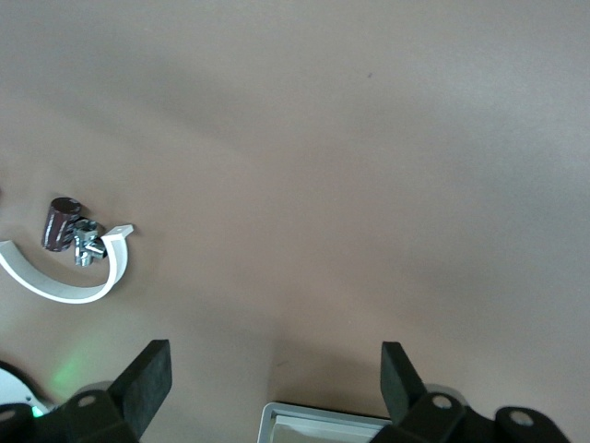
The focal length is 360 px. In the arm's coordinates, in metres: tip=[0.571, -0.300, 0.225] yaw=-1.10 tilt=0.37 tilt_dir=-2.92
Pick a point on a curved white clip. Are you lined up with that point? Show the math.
Curved white clip: pixel (64, 287)
Where the gripper would land: (307, 188)
Gap right in the image ≈ -0.320 m
Gap up in the image ≈ -0.141 m
Image right, in the arm's axes = (cos(yaw), sin(yaw)) = (cos(-1.10), sin(-1.10)) = (0.454, -0.891)
Image up, in the arm's axes = (-sin(yaw), cos(yaw)) = (0.891, 0.454)
Move = gap right × image right + gap up × image up = -0.320 × (0.454, -0.891) + (-0.141) × (0.891, 0.454) = (-0.271, 0.221) m
Goal = tip + move = (0.571, -0.300) + (-0.271, 0.221) = (0.300, -0.079) m
Distance to move = √((-0.271)² + 0.221²) = 0.350 m
Lined up (within 0.02 m)? 0.350 ≥ 0.02, so no
